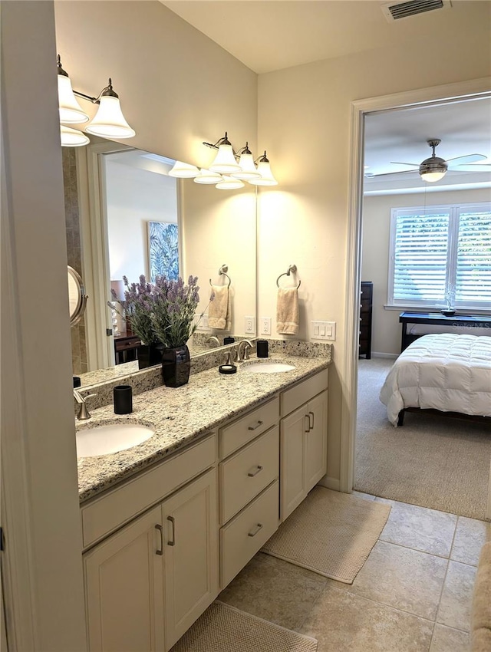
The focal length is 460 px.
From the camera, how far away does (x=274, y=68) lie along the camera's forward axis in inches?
114

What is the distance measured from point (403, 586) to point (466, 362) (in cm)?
245

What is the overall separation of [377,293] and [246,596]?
231 inches

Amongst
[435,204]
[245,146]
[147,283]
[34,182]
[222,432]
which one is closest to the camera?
[34,182]

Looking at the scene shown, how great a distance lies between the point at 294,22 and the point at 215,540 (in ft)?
8.21

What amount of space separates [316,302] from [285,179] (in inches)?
32.7

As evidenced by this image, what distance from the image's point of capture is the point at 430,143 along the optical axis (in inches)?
182

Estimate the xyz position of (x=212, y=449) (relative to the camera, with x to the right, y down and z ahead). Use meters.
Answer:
(-0.13, 0.48, 1.79)

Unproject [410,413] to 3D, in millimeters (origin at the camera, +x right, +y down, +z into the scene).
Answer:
(1668, 891, 4641)

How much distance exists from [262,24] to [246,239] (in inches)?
47.2

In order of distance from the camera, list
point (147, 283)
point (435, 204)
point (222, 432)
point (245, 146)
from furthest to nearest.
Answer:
point (435, 204)
point (245, 146)
point (147, 283)
point (222, 432)

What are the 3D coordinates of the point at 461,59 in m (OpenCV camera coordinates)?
(1.14, -1.40, 2.41)

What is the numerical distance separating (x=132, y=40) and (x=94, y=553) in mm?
2056

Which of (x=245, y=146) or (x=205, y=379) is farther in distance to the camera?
(x=245, y=146)

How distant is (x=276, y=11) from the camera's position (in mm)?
2244

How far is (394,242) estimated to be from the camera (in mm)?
7020

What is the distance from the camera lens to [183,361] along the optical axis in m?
2.26

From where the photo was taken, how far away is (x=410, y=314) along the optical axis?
667 cm

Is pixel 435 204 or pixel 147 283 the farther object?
pixel 435 204

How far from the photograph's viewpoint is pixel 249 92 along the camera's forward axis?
9.62 ft

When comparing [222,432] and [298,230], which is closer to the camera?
[222,432]

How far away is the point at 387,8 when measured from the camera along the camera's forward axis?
2.20 m

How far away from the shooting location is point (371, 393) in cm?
527
